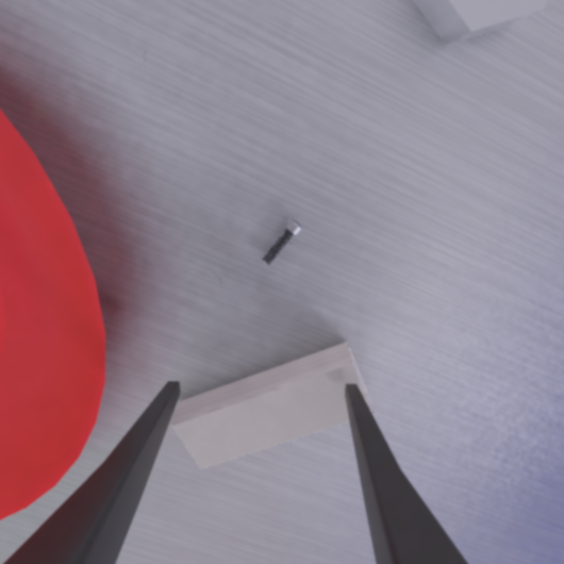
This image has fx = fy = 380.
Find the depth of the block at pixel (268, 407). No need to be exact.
About 15 centimetres.
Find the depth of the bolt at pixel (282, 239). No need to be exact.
About 14 centimetres.
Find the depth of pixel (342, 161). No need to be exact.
About 13 centimetres.
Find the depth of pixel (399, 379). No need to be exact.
About 16 centimetres.
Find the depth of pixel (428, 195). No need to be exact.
About 13 centimetres.
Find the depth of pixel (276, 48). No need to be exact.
About 12 centimetres.
